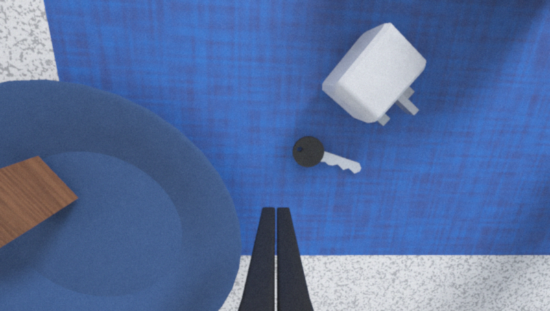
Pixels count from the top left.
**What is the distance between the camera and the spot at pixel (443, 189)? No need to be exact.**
192 millimetres

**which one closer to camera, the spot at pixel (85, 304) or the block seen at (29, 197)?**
the block seen at (29, 197)

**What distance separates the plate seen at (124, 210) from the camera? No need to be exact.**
176 millimetres

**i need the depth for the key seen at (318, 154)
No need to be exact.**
174 millimetres

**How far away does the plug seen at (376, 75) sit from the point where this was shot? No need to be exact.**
130 millimetres

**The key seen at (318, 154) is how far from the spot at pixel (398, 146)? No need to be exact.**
60 millimetres

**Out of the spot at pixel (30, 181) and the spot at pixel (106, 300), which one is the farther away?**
the spot at pixel (106, 300)

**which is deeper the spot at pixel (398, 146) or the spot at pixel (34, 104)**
the spot at pixel (398, 146)

